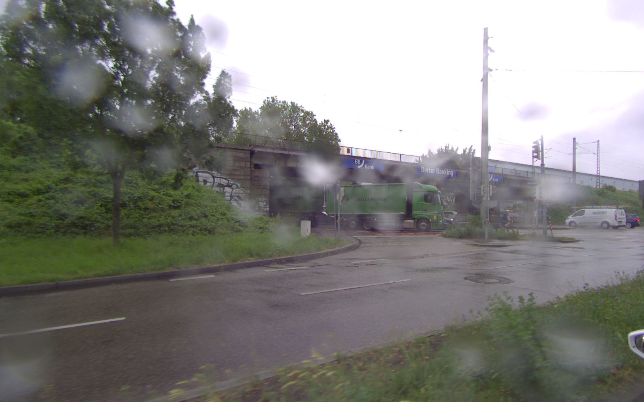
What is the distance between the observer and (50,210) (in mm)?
13461

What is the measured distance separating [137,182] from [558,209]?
180 feet

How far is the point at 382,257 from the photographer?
37.4ft

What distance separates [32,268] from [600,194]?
215 ft

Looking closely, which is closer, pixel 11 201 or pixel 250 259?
pixel 250 259

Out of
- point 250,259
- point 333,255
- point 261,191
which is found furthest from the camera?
point 261,191

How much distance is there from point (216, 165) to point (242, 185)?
13.7m

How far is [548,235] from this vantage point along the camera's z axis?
63.2 feet

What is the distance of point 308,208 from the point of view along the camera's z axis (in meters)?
30.4

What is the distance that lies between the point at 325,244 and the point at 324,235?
0.70 meters

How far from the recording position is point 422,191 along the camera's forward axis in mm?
26280

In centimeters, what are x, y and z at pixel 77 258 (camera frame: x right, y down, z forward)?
(-623, 133, 834)

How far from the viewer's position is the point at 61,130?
845 centimetres

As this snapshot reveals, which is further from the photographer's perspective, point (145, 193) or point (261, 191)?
point (261, 191)

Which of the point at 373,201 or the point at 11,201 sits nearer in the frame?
the point at 11,201

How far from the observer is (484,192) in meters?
19.1

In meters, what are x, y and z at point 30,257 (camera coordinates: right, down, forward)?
(-7.92, 1.41, 8.90)

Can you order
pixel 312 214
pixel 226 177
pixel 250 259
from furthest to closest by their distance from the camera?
pixel 312 214, pixel 226 177, pixel 250 259

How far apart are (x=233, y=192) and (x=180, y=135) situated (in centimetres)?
1557

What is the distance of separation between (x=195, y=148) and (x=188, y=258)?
402cm

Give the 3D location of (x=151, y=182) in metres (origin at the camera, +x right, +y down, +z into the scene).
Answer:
(-9.62, -1.11, 18.38)

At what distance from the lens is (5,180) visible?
48.4 feet

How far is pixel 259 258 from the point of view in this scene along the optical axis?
35.3ft
